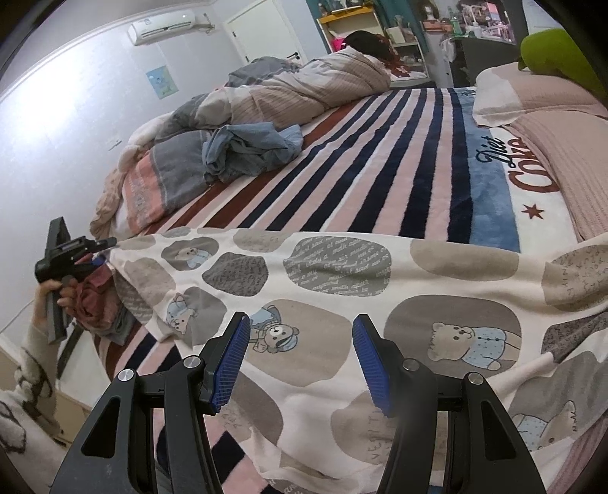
which one is more distant the spot at (351, 428) or the crumpled blue cloth at (250, 151)
A. the crumpled blue cloth at (250, 151)
B. the spot at (351, 428)
=> A
camera to the heaped quilt at (289, 91) distance pls
A. 132.6 centimetres
B. 66.6 centimetres
=> B
Tell me if the pants at (342, 289) is beyond 51 centimetres from the camera.
A. No
B. Yes
=> A
Quick one: the spot at (268, 140) nearer the lens than the striped blanket at (380, 171)?
A. No
B. Yes
=> A
